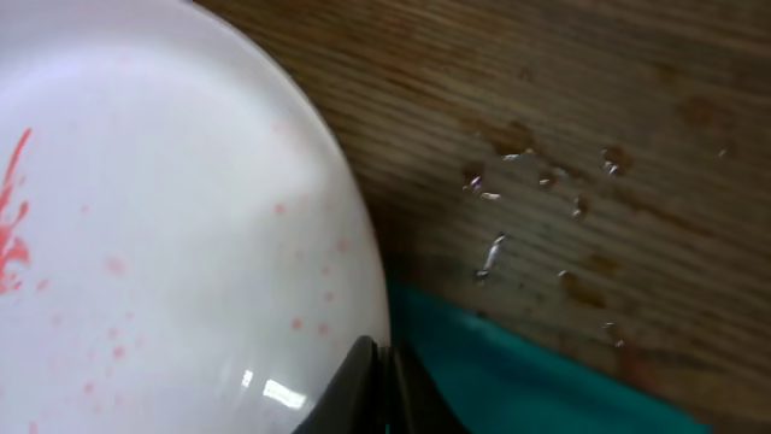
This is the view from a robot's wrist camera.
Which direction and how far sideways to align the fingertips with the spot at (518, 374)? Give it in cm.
4.2 right

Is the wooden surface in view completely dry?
No, there are drops of liquid on the wooden surface.

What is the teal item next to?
The teal item is next to the round white dish, on the wooden surface.

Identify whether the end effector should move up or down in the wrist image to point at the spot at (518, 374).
down

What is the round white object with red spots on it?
A white plate or shallow bowl

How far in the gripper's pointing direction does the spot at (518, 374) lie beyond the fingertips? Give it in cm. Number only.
1.7

